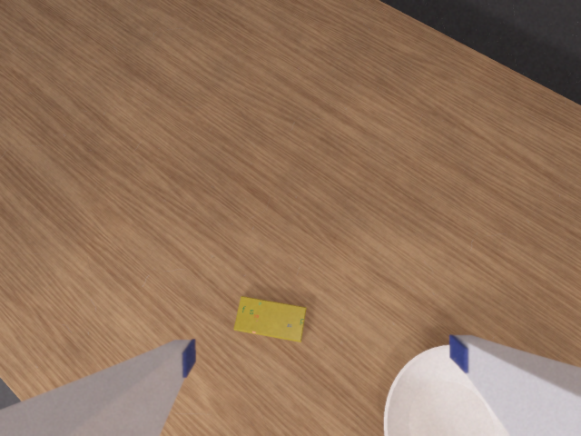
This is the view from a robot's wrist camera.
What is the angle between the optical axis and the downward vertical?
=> 23°
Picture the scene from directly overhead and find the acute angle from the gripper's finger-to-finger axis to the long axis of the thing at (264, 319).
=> 11°
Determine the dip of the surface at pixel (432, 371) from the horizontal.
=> 42°
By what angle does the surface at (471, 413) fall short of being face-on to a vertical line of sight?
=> 0°
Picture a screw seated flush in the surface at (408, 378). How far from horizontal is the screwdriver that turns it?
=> 40°
